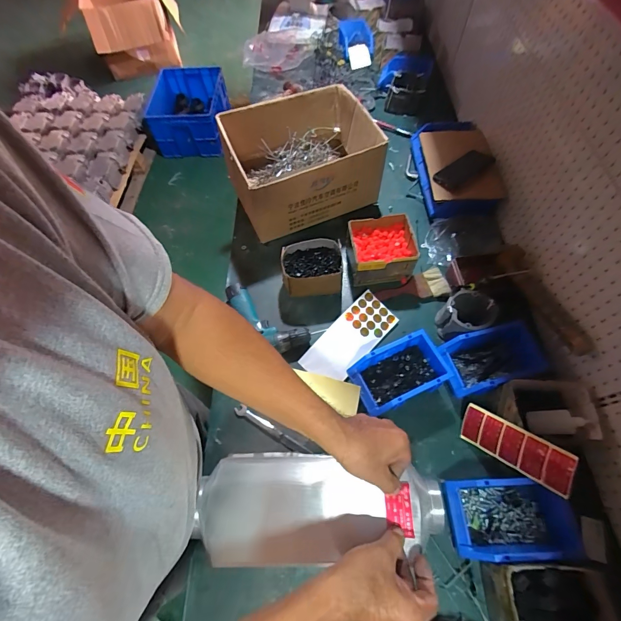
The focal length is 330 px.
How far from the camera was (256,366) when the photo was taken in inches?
14.43

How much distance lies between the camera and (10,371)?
0.154 m

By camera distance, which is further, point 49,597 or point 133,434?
point 133,434

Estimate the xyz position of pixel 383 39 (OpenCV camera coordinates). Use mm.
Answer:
(274, -1023, 1238)

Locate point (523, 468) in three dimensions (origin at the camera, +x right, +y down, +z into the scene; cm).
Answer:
(37.2, 27.5, 57.3)

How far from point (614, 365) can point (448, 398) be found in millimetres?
285

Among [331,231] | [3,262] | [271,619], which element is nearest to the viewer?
[3,262]

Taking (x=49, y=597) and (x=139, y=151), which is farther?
(x=139, y=151)

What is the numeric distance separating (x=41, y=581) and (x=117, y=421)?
3.15 inches

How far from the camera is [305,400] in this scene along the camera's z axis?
38.2 centimetres

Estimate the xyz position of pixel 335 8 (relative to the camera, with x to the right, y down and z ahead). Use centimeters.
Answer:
(12.4, -149.5, 162.3)

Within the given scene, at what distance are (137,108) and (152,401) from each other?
2478 millimetres

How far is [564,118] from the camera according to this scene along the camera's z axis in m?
0.658

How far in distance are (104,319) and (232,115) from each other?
34.30 inches

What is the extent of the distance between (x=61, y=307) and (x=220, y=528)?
394 millimetres

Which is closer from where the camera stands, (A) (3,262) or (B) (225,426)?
(A) (3,262)

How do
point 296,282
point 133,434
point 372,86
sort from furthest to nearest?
point 372,86 → point 296,282 → point 133,434

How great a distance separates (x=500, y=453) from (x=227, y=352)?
555 mm

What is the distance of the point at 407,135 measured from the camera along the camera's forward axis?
1103mm

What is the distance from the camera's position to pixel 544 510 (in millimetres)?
597

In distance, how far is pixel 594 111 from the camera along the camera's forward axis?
59.9cm

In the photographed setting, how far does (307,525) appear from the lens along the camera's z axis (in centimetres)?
44.0

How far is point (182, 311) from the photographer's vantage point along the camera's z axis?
338mm
